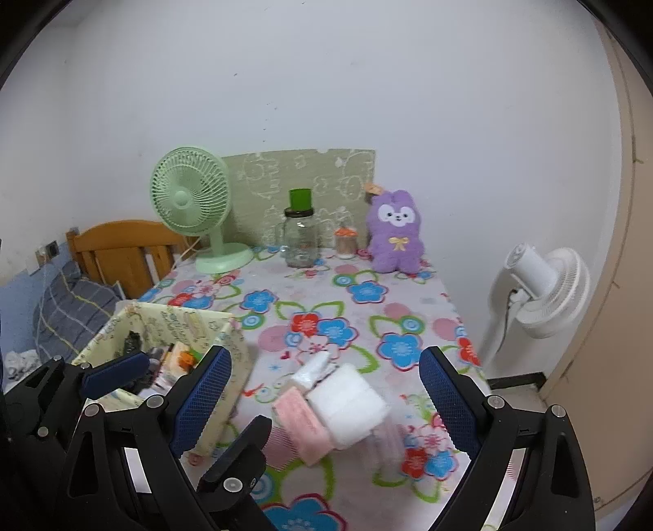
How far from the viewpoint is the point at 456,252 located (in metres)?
0.70

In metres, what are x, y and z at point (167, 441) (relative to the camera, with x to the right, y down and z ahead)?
(-0.047, 0.048, 0.053)

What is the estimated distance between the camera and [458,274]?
0.73m

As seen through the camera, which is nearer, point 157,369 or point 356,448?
point 356,448

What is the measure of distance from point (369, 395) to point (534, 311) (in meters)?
0.61

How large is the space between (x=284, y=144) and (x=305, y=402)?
2.049ft

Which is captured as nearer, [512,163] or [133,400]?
[133,400]

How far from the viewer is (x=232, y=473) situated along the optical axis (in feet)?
0.23

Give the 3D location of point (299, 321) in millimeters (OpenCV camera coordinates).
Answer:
(-44, 73, 438)

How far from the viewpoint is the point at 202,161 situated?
44.5 cm

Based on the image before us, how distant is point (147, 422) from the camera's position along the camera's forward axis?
55 mm

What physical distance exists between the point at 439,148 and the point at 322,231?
0.41m

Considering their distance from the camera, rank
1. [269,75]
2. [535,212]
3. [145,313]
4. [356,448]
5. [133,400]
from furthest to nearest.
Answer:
1. [535,212]
2. [269,75]
3. [145,313]
4. [356,448]
5. [133,400]

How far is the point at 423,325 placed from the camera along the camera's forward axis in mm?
415

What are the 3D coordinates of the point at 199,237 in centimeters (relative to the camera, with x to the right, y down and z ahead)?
(-42.4, -14.2, 77.0)

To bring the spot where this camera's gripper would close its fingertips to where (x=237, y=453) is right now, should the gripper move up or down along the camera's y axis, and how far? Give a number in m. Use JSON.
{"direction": "down", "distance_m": 0.032}

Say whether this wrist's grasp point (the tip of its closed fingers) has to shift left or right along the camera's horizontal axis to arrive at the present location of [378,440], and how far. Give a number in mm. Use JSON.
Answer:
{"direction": "right", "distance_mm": 56}

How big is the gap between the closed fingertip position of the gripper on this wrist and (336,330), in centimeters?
28.9

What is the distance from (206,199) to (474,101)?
74.3 cm

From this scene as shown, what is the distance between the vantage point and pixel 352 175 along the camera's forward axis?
0.64m

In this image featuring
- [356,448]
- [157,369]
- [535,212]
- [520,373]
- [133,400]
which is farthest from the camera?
[520,373]

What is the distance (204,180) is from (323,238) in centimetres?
38.2

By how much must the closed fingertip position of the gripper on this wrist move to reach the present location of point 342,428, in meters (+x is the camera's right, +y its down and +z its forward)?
(0.017, 0.118, 0.100)

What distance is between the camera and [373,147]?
592mm

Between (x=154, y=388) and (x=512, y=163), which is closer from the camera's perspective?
(x=154, y=388)

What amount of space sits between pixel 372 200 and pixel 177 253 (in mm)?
696

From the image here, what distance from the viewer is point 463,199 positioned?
617 mm
